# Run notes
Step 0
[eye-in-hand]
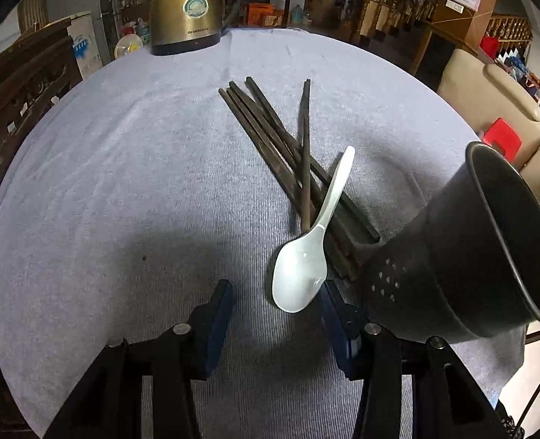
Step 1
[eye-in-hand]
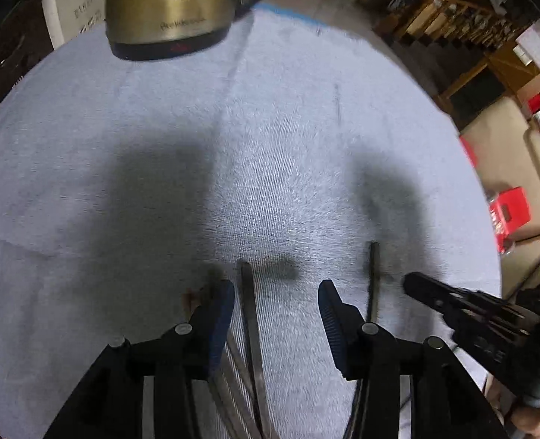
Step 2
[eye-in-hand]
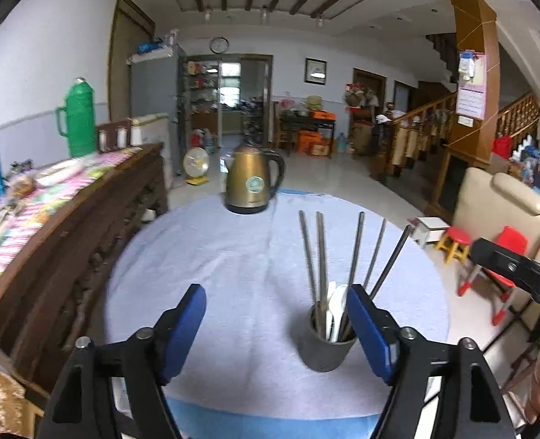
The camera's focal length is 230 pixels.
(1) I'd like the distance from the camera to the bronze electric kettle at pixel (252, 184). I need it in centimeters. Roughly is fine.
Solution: 72 centimeters.
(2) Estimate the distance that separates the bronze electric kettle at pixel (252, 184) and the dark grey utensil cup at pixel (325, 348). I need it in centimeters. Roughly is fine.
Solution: 56 centimeters.
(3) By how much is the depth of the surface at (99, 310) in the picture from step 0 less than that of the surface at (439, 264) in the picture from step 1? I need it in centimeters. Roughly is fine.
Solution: 10 centimeters.
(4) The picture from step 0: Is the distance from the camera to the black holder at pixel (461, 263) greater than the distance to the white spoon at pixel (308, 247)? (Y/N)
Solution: N.
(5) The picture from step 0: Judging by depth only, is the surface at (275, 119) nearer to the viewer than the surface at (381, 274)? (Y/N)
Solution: N.
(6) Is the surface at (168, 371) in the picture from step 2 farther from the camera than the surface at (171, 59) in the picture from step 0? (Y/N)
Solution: N.
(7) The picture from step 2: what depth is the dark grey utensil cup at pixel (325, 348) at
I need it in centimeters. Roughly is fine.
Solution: 26 centimeters.
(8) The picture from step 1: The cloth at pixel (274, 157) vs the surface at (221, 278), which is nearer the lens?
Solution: The surface at (221, 278).
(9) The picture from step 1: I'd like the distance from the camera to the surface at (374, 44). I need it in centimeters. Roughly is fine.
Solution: 175 centimeters.
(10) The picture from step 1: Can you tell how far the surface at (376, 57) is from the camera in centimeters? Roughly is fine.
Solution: 33 centimeters.
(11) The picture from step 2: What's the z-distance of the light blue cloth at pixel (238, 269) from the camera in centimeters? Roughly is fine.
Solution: 52 centimeters.
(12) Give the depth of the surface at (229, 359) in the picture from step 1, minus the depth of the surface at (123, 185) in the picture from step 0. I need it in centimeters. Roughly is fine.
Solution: -3 centimeters.
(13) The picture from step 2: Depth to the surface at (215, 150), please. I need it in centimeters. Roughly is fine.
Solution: 434 centimeters.
